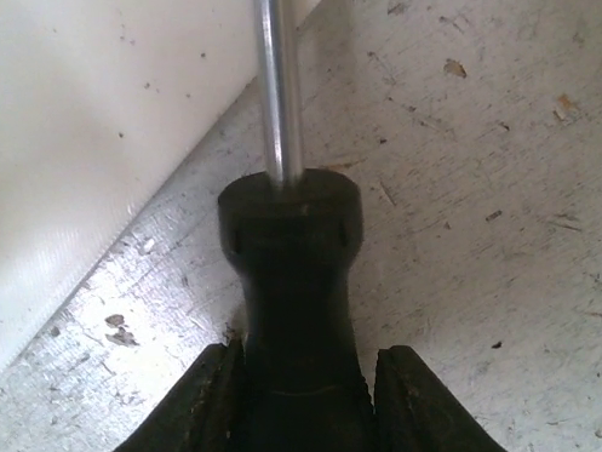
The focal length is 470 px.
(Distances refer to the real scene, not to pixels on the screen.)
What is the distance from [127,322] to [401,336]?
2.29 inches

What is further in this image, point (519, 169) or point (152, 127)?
point (519, 169)

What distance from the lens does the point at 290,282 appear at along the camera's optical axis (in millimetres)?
78

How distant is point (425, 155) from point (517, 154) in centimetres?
1.9

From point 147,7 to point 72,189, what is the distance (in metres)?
0.030

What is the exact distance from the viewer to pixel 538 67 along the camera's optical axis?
86 millimetres

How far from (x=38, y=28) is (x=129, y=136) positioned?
0.019 meters

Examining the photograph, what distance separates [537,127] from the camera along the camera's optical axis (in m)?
0.090

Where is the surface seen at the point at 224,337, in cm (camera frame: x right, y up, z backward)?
(-1.6, -2.4, -10.2)

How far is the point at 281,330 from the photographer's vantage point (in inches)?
3.18

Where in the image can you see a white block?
(63, 129)

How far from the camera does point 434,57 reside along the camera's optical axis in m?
0.085

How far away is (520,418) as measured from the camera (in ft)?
0.367

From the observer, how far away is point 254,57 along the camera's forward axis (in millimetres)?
70

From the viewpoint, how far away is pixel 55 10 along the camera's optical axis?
6.7cm

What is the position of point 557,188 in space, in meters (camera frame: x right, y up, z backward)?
(0.052, 0.008, -0.094)

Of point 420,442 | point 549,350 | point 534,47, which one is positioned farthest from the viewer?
point 549,350

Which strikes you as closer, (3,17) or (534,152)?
(3,17)
